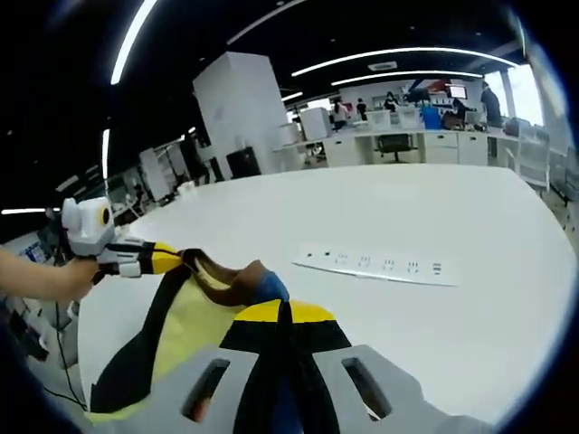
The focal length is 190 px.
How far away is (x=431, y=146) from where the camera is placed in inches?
55.95

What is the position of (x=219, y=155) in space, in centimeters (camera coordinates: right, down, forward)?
(-117.7, -109.1, 313.2)

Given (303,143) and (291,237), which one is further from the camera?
(303,143)

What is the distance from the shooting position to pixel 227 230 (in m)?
0.571

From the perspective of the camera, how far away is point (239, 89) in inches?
89.76

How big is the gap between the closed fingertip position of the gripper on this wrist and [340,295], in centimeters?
15.6

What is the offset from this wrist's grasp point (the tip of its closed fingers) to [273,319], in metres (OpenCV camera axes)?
(-0.018, -0.004, -0.040)

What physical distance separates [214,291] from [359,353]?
162mm

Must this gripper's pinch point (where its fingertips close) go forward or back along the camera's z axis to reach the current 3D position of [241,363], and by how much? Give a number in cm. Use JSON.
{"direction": "back", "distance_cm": 6.9}

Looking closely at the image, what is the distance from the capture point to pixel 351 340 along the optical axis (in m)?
0.186

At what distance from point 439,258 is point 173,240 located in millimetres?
786

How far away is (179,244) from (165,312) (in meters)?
0.412

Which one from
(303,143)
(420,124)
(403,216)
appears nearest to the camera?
(403,216)

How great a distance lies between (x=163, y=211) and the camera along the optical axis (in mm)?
1197

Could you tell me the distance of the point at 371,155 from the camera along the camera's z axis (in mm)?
2409

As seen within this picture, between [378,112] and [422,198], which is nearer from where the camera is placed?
[422,198]

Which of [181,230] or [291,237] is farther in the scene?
[181,230]

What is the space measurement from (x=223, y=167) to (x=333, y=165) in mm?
1974

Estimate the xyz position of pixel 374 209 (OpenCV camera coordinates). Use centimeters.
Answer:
(21.6, -2.0, 43.1)

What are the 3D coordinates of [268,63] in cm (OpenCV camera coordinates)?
(-32.3, -280.3, 265.2)

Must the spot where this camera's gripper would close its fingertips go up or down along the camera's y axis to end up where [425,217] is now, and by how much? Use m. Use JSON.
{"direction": "up", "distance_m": 0.056}

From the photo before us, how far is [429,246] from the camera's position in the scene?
267 millimetres

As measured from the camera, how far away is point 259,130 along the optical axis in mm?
2639

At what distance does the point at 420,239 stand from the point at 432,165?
48.1 cm

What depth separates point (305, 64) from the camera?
3.718 meters

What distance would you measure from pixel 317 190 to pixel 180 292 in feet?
1.731

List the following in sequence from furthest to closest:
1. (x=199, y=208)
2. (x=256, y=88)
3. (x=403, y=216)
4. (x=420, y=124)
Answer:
(x=256, y=88)
(x=420, y=124)
(x=199, y=208)
(x=403, y=216)
